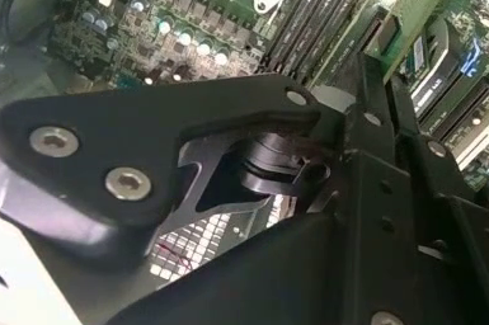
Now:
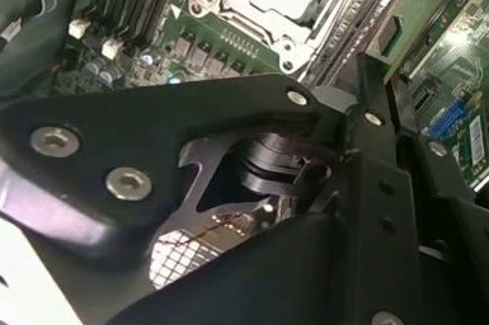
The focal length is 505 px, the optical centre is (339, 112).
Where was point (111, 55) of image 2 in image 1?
[106, 2]
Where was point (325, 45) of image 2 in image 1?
out of view
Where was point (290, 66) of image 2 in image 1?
[263, 7]
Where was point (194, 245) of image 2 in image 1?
hidden
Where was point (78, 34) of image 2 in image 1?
out of view
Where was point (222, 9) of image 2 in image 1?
out of view
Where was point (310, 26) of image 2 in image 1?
out of view
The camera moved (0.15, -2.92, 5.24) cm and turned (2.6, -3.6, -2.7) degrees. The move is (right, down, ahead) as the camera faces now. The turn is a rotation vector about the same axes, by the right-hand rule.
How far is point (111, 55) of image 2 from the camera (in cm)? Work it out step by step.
In image 1: (106, 2)
Lens distortion: small
With the camera's turn undone = (106, 2) rotated by (-2.6, 3.6, 2.7) degrees = (150, 19)
Shift in x = 150 - 111 = 39 px
Pixels from centre = 150 - 339 = -189 px
Depth = (focal length * move right - pixels from centre * move ahead) / shift = (505 * 0.15 - (-189) * 5.24) / 39 = (75.75 - (-990.36)) / 39 = 1066.11 / 39 = 27.3 cm
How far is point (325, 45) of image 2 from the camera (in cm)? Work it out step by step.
In image 1: out of view, so can't triangulate
Estimated depth: about 26.0 cm
